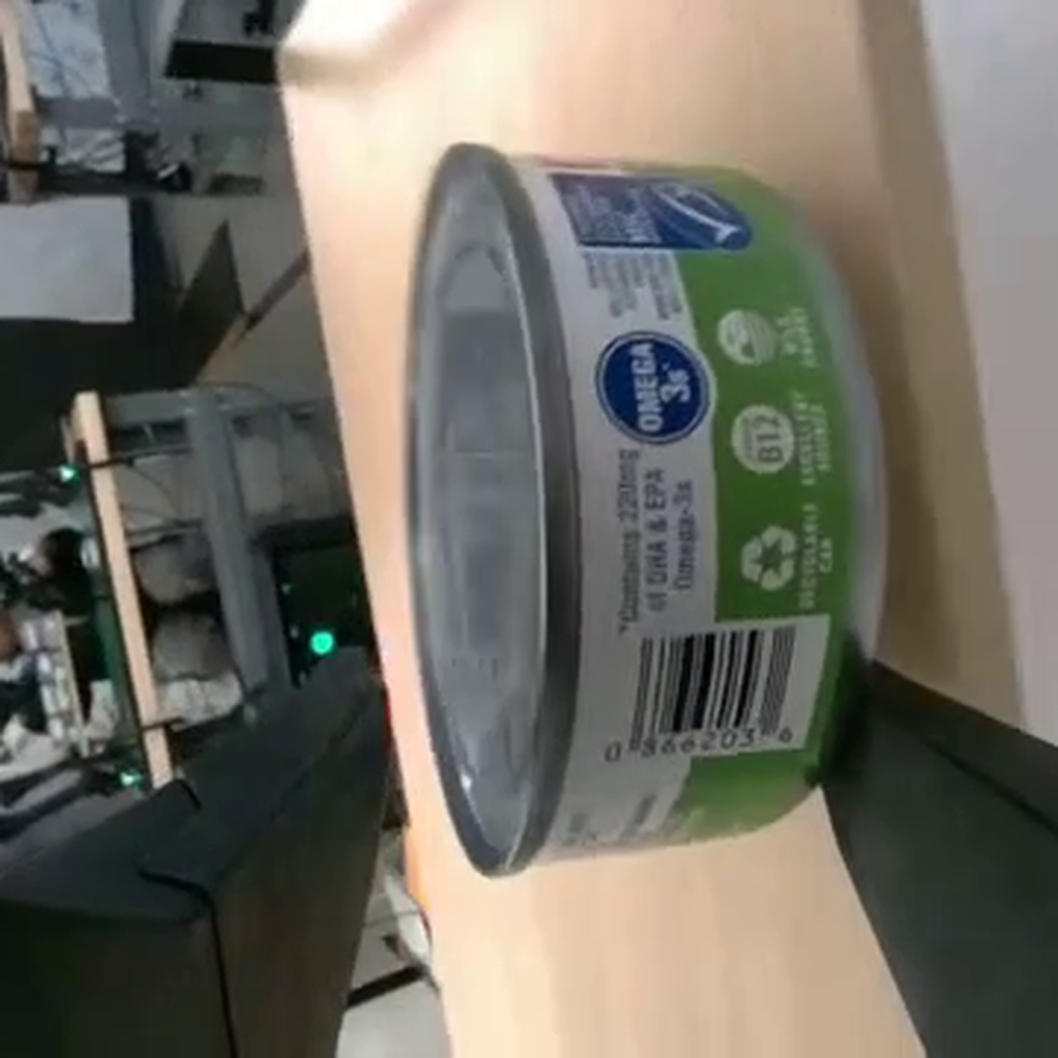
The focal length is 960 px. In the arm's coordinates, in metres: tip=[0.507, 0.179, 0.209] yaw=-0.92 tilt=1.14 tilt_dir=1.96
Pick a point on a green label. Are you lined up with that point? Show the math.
Green label: at (695, 504)
Going straight down, the gripper lands at: (599, 704)
Gap right in the image ≈ 0.021 m
Gap up in the image ≈ 0.024 m
Image right, in the arm's axes = (cos(yaw), sin(yaw)) = (cos(-0.92), sin(-0.92)) = (0.606, -0.796)
Image up, in the arm's axes = (-sin(yaw), cos(yaw)) = (0.796, 0.606)
Move = gap right × image right + gap up × image up = 0.021 × (0.606, -0.796) + 0.024 × (0.796, 0.606) = (0.032, -0.002) m
New position = tip + move = (0.507, 0.179) + (0.032, -0.002) = (0.539, 0.177) m
Distance to move = √(0.032² + (-0.002)²) = 0.032 m
Lined up (within 0.02 m)? 0.032 ≥ 0.02, so no
